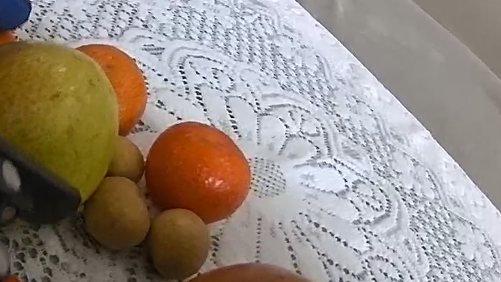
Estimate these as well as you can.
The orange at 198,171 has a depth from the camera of 20.7 centimetres.
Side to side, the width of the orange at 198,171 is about 4.5 centimetres.
